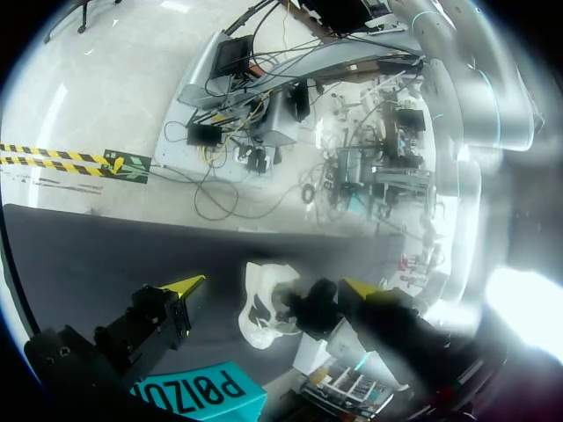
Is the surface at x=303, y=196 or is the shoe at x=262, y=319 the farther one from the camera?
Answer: Seen from the camera, of the surface at x=303, y=196 and the shoe at x=262, y=319 the further one is the surface at x=303, y=196.
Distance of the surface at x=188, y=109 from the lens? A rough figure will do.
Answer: The z-distance from the camera to the surface at x=188, y=109 is 83 cm.
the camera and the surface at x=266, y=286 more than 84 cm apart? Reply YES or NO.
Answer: NO.
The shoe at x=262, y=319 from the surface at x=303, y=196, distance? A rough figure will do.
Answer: The surface at x=303, y=196 lies at a distance from the shoe at x=262, y=319 of about 146 cm.
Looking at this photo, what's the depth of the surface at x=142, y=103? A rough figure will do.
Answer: The surface at x=142, y=103 sits 70 cm from the camera.
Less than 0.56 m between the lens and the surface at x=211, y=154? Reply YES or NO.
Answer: NO.
